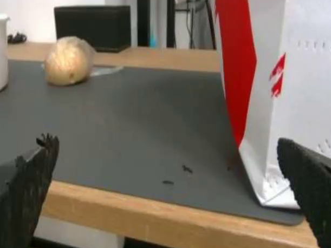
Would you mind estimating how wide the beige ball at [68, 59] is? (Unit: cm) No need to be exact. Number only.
9

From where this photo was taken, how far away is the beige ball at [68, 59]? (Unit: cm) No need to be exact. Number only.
48

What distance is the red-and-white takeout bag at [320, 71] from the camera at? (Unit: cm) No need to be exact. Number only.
19

